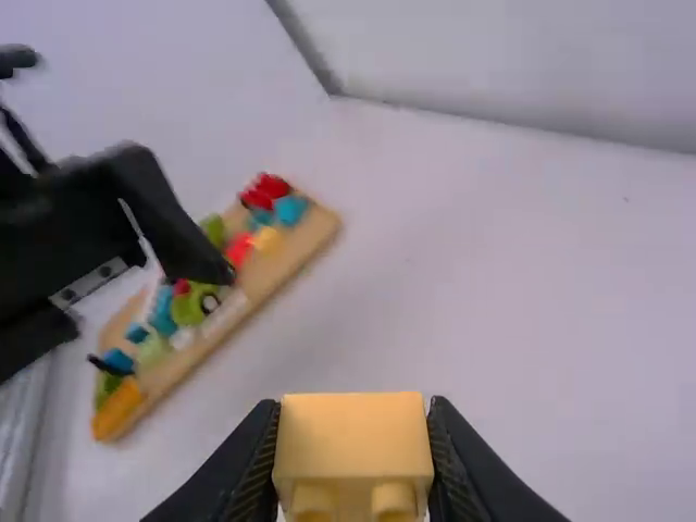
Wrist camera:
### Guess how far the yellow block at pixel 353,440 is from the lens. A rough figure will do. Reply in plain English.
I'd estimate 9 cm.

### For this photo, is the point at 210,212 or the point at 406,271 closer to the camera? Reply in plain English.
The point at 406,271 is nearer.

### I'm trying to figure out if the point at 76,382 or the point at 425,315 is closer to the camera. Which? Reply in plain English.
The nearer one is the point at 425,315.

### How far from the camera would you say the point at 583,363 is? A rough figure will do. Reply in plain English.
26 cm or so.

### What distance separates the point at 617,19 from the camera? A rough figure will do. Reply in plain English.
Close to 31 cm.

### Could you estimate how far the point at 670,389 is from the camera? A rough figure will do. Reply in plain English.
Estimated at 23 cm.

